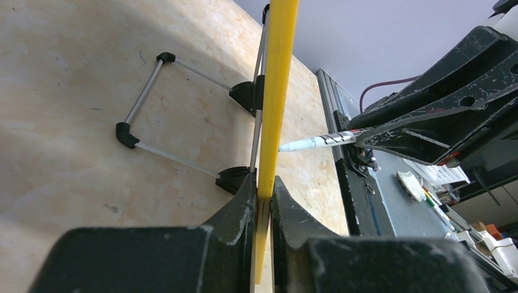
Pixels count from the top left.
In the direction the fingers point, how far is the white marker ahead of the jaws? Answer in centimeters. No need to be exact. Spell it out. six centimetres
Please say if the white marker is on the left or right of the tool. right
